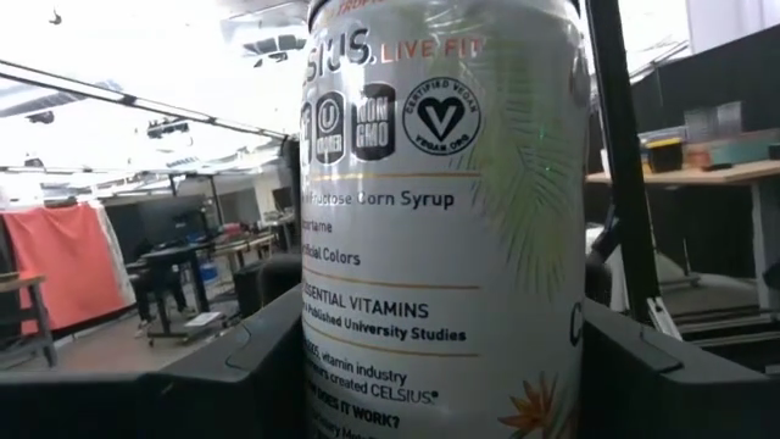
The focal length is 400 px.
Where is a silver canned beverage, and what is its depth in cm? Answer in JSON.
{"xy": [439, 220], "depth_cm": 6.2}
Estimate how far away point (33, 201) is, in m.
4.54
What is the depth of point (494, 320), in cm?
6.3
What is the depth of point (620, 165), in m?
0.63
